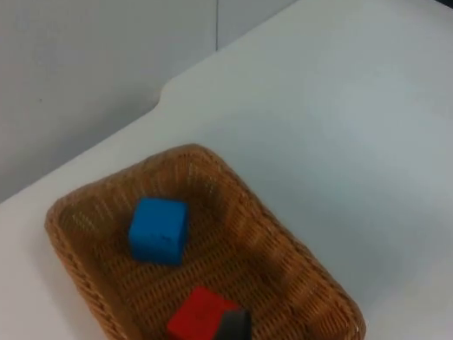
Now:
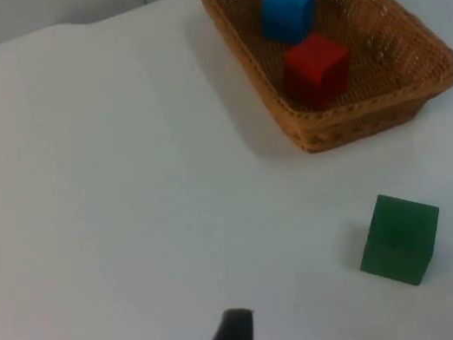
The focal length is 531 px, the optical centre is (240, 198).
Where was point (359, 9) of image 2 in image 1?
[238, 217]
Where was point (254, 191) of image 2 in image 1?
out of view
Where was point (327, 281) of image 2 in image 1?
out of view
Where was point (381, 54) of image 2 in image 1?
[270, 272]
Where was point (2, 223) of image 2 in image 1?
out of view
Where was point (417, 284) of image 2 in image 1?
out of view
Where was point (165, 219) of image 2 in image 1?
out of view
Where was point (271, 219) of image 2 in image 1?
out of view
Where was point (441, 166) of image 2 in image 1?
out of view
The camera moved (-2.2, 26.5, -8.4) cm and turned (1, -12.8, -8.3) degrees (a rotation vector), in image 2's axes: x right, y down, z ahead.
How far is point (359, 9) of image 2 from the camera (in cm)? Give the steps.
In image 1: (238, 217)
Lens distortion: small
Corrected for the turn = (238, 217) rotated by (-1, 12.8, 8.3) degrees = (355, 235)
Parallax in y = 235 − 9 = 226 px
Pixels from centre = 235 − 198 = 37 px
Depth = (focal length × move down − pixels from centre × move ahead) / parallax = (531 × 26.5 − 37 × (-8.4)) / 226 = (14071.5 − (-310.8)) / 226 = 14382.3 / 226 = 63.6 cm
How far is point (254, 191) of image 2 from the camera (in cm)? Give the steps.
In image 1: out of view, so can't triangulate
Estimated depth ≈ 51.8 cm
